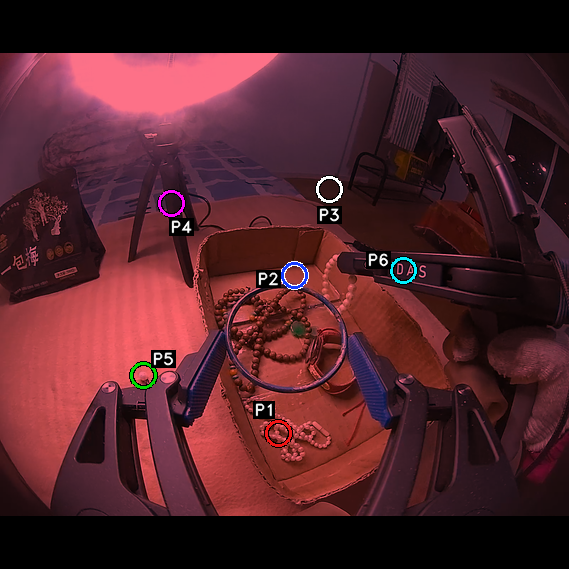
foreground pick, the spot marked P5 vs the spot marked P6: The spot marked P6.
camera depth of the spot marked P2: 30cm.
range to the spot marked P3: 169cm.
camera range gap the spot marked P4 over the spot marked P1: 8cm.
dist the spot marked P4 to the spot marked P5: 19cm.
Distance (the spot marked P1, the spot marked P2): 20cm.
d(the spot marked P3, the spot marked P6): 178cm.
